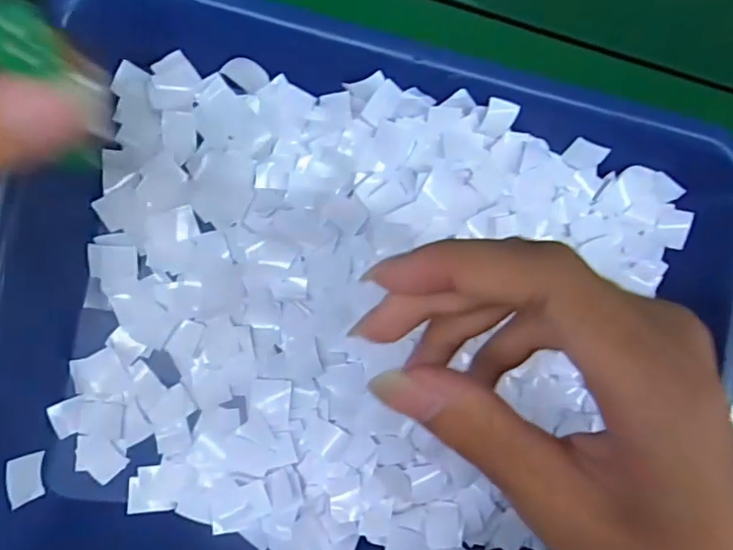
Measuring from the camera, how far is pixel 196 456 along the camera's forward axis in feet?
0.83

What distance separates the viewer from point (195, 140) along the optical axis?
256 mm

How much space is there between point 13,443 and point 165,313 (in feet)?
0.25

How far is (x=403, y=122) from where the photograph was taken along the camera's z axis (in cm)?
25.7

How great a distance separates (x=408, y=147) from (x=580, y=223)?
0.317 ft

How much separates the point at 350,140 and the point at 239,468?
0.518 ft

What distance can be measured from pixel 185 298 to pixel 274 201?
59 millimetres

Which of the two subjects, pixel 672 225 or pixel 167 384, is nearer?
pixel 167 384

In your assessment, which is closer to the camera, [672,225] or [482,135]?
[482,135]

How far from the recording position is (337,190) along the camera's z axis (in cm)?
25.5

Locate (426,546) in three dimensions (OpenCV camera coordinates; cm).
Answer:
(2.8, 12.7, 26.2)

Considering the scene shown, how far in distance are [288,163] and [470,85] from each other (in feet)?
0.29

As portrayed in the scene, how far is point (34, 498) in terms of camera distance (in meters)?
0.24

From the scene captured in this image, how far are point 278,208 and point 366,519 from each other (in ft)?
0.49

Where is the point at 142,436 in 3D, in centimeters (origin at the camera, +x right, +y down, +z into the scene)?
(-9.9, 7.1, 25.0)

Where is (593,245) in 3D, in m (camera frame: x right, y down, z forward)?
(0.114, -0.015, 0.278)

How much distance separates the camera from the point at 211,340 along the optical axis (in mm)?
254

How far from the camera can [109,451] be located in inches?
9.80

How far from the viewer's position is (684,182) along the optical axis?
0.941ft

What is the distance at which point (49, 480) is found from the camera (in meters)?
0.24
